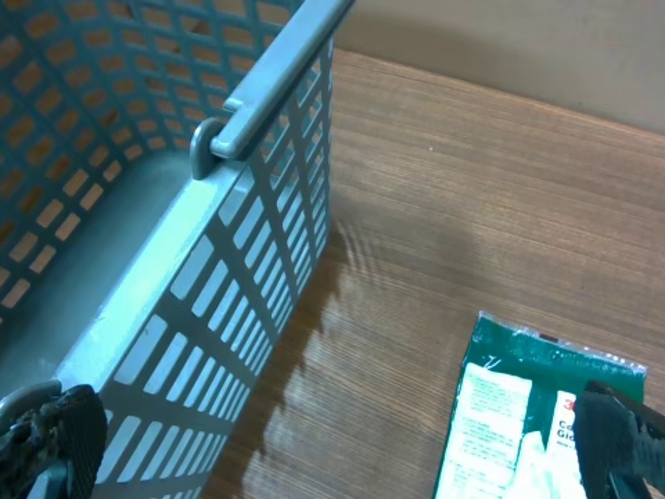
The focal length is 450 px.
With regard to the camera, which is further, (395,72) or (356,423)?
(395,72)

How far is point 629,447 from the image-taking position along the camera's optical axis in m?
0.075

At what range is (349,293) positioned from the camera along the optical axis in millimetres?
425

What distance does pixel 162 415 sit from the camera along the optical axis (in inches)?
7.34

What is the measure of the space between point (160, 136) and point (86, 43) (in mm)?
103

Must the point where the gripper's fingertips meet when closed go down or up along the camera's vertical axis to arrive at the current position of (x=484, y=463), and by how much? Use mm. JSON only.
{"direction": "down", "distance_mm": 127}

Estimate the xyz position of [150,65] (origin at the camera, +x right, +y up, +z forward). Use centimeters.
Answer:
(-15.1, 15.2, 37.4)

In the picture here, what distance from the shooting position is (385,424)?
1.201 feet

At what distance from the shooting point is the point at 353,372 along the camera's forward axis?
0.389m

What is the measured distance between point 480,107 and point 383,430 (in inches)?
14.47

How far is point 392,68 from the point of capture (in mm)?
559

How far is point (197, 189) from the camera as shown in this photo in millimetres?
148

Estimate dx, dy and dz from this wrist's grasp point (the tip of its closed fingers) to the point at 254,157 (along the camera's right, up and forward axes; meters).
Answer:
(-0.029, 0.068, 0.070)

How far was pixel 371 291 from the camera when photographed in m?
0.422

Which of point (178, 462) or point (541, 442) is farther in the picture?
point (541, 442)

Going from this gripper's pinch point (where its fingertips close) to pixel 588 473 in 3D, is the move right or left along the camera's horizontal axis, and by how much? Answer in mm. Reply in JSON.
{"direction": "right", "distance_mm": 50}

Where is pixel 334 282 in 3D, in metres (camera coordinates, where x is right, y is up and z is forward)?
(0.002, -0.031, 0.431)

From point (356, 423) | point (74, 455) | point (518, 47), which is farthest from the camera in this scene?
point (518, 47)

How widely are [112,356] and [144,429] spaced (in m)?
0.064

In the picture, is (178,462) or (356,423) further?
(356,423)

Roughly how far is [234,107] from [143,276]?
0.064 m

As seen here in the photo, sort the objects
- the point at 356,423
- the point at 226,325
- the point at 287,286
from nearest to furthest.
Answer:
1. the point at 226,325
2. the point at 287,286
3. the point at 356,423

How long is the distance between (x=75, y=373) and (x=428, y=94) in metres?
0.497

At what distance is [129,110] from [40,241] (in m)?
0.142

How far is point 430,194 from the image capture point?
46.7cm

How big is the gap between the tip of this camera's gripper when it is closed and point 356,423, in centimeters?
29.6

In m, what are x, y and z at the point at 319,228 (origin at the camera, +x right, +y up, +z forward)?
(-0.010, 0.017, 0.362)
